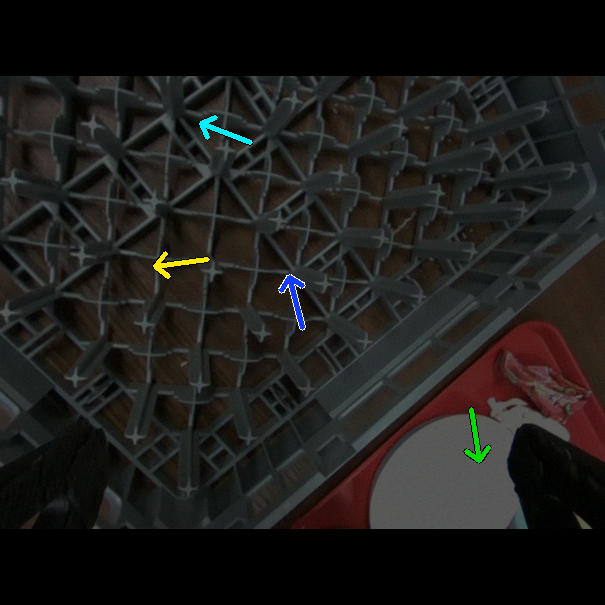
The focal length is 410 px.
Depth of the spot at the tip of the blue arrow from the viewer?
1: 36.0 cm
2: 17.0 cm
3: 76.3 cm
1
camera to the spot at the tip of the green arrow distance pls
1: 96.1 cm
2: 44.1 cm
2
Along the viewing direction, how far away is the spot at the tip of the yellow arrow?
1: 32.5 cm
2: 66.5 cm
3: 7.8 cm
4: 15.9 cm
1
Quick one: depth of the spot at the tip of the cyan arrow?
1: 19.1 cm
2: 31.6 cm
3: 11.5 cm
2
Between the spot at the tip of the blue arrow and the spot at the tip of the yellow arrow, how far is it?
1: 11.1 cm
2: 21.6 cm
1
